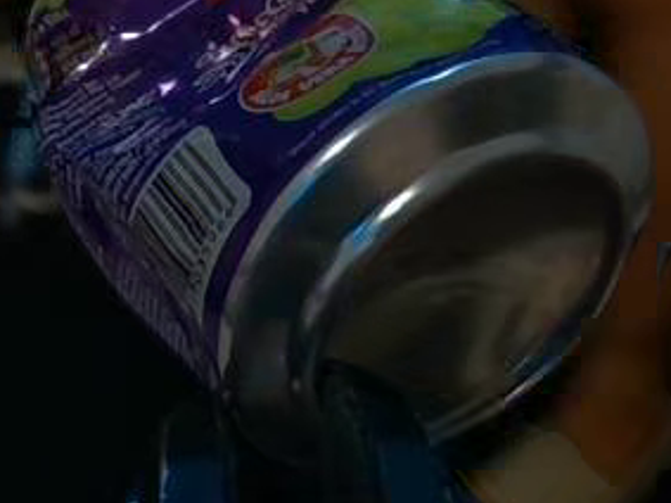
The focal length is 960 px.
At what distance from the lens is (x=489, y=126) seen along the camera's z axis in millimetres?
101

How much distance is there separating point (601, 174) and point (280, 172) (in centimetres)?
3.9

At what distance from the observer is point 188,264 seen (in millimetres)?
108

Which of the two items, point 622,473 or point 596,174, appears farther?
point 622,473

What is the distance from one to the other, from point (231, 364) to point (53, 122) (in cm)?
5.6

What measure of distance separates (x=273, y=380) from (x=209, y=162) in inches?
1.01

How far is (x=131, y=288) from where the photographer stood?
13.5cm

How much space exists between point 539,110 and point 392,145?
0.016 m

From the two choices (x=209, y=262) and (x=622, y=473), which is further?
(x=622, y=473)

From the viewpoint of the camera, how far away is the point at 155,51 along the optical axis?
12.8cm

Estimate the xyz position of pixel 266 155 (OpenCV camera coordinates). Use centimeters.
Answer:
(-0.8, -1.0, 10.3)

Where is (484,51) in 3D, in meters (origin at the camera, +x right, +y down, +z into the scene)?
(0.015, -0.020, 0.100)

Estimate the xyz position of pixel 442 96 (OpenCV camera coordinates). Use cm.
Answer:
(1.0, -1.5, 9.8)

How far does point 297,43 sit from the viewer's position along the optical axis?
0.112 metres

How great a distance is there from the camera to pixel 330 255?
100 mm

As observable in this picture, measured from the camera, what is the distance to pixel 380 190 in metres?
0.099

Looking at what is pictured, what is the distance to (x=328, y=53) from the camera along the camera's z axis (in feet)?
0.355

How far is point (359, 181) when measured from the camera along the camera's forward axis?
0.322ft

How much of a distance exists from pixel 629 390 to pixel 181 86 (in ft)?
2.593

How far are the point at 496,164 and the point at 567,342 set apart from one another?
4.9cm
